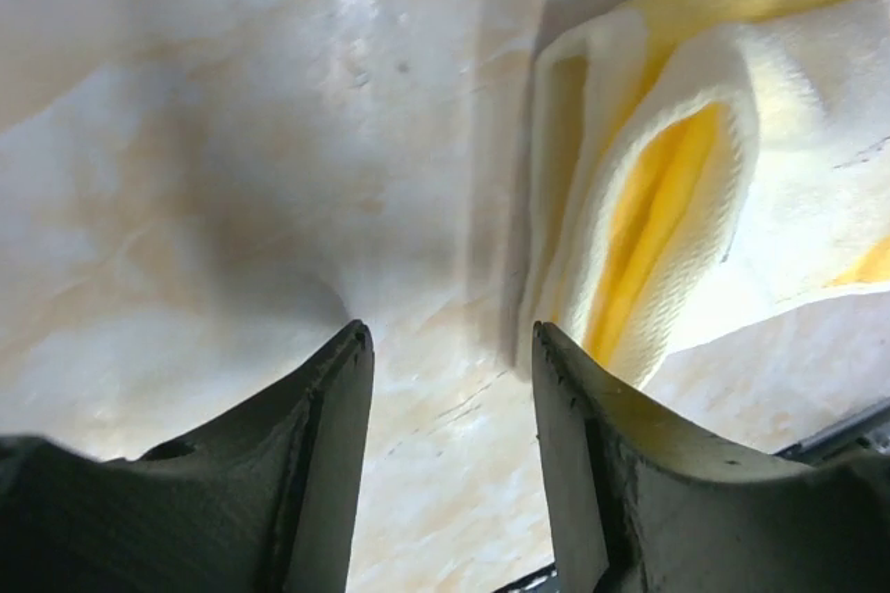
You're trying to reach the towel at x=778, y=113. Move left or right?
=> Right
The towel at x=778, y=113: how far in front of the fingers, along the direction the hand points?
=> ~3.7 cm
